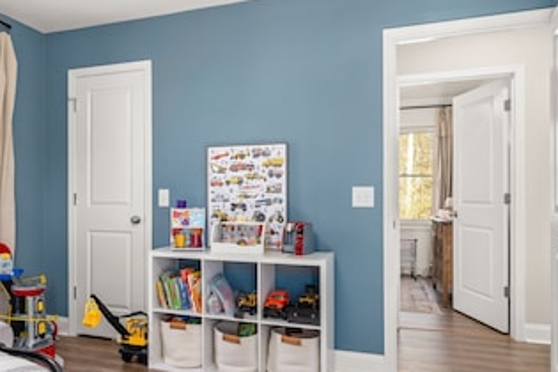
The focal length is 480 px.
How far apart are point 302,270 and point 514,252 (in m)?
1.95

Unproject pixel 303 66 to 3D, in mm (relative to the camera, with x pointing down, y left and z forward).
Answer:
(-793, -132, 3341)

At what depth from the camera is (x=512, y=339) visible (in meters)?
4.13

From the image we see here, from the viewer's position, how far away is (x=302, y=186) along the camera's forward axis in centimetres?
333

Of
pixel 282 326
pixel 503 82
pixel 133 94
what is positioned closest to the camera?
pixel 282 326

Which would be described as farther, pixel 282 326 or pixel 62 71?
pixel 62 71

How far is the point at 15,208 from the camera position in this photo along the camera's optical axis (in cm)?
327

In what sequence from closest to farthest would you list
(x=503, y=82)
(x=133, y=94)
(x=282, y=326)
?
(x=282, y=326)
(x=133, y=94)
(x=503, y=82)

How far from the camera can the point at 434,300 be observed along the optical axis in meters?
5.51

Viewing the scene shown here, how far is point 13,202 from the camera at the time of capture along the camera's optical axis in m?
3.13

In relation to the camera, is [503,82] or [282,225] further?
[503,82]

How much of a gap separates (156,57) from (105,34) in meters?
0.51

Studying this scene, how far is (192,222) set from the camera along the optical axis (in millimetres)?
3291

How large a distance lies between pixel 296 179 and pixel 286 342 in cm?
108

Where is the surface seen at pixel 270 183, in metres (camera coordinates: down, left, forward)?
(-0.01, 0.09, 3.35)

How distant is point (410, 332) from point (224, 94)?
97.8 inches

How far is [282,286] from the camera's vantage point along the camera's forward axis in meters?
3.28

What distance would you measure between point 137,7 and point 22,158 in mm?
1443

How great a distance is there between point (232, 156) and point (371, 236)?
3.47 ft

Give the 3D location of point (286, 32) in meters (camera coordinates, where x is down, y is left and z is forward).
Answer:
(-1.03, -0.02, 3.37)

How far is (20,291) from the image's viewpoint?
2.81m

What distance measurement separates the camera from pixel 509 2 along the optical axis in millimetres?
3084
